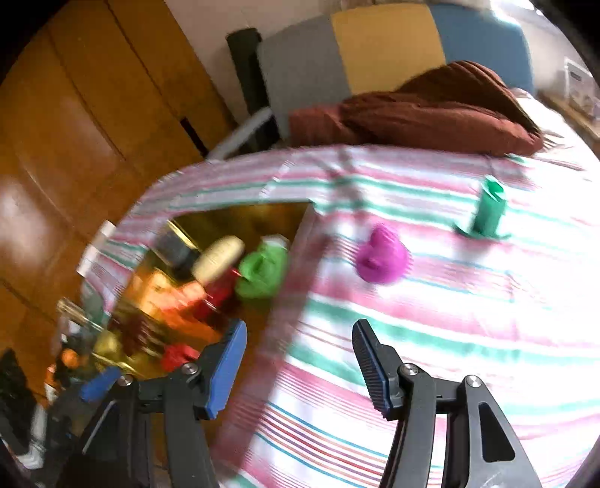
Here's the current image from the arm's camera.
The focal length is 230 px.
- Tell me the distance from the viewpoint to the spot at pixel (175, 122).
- 92.4 cm.
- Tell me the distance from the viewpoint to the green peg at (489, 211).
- 16.2 cm.
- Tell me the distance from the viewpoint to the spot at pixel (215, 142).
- 119.2 cm.
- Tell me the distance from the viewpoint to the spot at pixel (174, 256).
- 28.4 cm.
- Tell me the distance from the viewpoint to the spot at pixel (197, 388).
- 6.6 cm.
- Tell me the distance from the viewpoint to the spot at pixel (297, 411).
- 15.4 cm.
